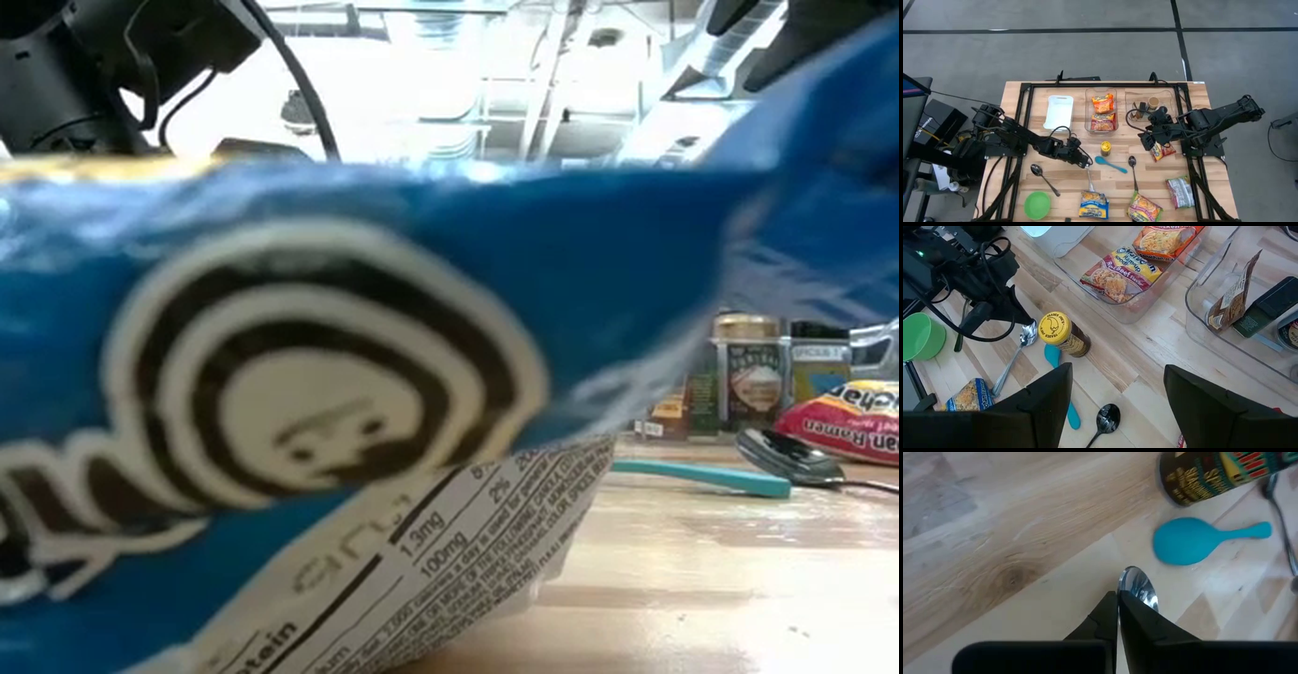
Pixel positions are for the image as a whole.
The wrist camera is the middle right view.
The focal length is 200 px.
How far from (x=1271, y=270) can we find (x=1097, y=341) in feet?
1.056

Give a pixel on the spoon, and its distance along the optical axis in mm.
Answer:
[1029, 334], 418 mm

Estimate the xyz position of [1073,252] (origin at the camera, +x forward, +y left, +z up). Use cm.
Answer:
(46.5, 6.3, 19.8)

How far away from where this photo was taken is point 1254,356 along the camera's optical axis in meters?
0.305

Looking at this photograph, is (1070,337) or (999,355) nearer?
(1070,337)

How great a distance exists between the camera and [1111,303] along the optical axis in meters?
0.341

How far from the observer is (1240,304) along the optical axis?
0.776 ft

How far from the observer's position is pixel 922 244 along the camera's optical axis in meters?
0.262

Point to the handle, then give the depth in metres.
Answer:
(1005, 377), 0.414 metres

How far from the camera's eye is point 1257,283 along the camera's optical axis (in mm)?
335

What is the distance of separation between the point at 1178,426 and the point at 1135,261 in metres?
0.282

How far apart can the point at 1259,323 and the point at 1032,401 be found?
308 mm

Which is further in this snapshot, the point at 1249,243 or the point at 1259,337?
the point at 1249,243

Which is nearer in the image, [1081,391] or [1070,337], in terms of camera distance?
[1070,337]

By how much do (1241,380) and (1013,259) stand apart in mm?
413

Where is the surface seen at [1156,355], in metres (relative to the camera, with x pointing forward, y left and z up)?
(0.345, -0.095, -0.030)

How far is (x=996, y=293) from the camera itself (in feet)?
1.098

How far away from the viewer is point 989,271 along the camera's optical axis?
0.305 m

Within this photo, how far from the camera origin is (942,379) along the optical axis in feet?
1.514
